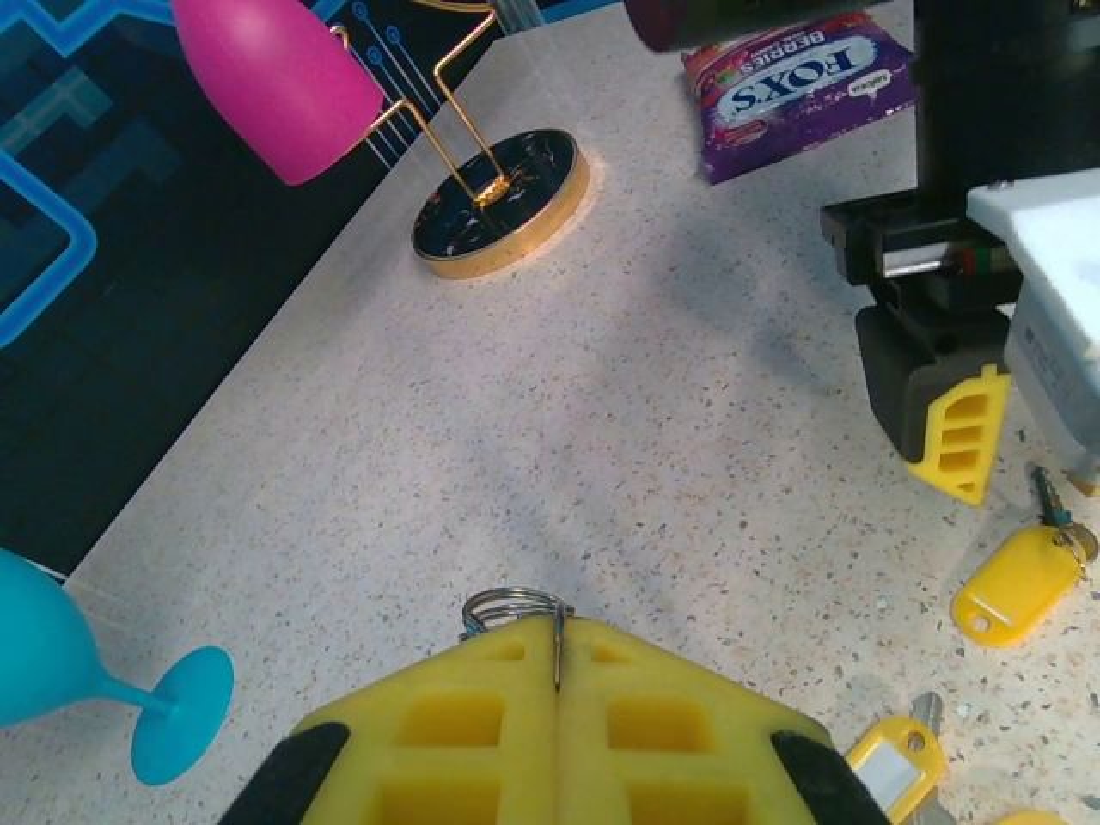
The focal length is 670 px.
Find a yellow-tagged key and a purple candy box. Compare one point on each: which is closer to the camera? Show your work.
Yellow-tagged key: at (1037, 566), depth: about 22.3 cm
Purple candy box: at (781, 90), depth: about 41.8 cm
Compare the depths: 22.3 < 41.8
Answer: yellow-tagged key
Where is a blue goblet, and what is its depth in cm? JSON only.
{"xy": [52, 669], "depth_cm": 30.6}
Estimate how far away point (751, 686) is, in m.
0.248
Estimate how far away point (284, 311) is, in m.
0.641
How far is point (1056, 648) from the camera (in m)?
0.211
